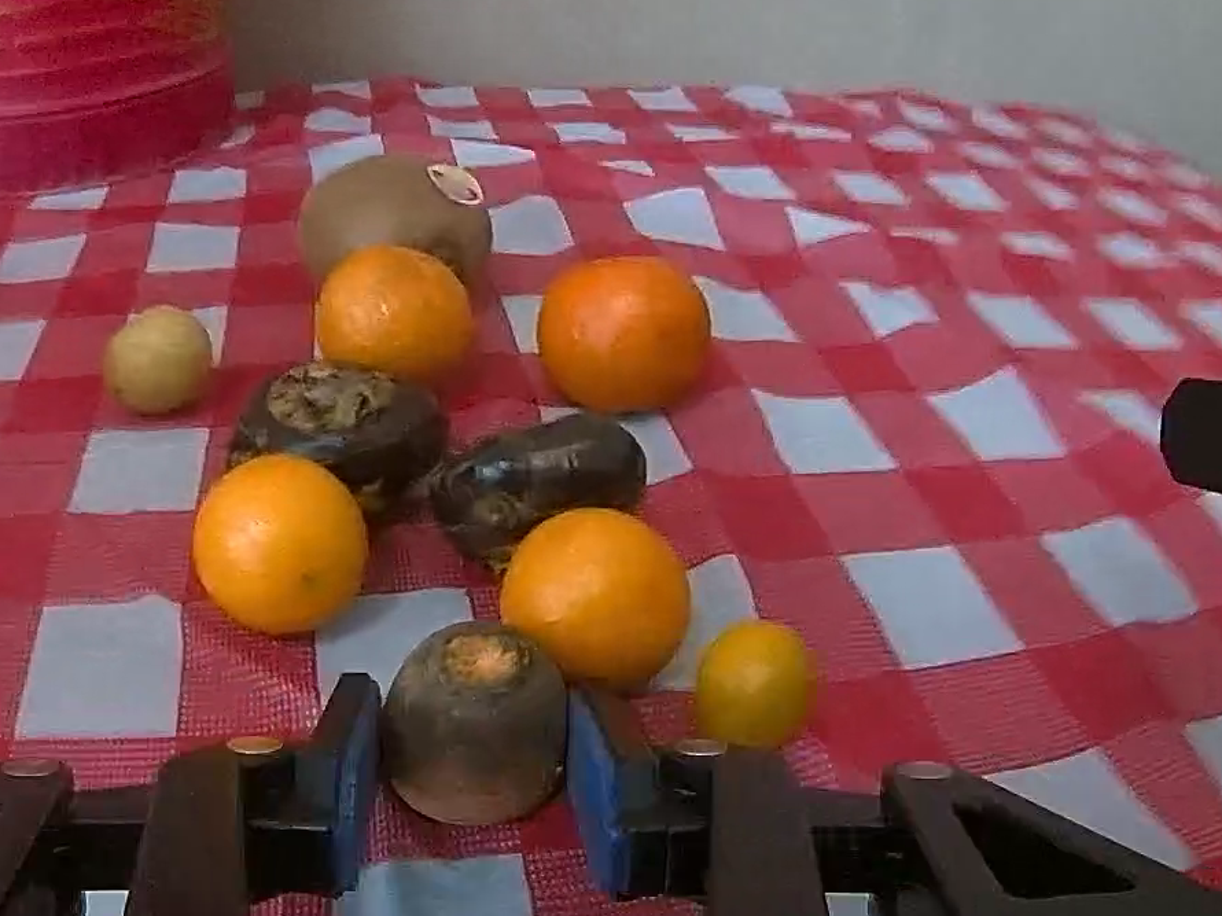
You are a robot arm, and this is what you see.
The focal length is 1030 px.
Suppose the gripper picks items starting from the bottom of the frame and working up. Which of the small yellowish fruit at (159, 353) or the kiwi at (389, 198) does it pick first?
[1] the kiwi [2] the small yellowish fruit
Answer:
2
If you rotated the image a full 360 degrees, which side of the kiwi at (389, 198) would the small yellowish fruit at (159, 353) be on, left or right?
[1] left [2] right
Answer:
1
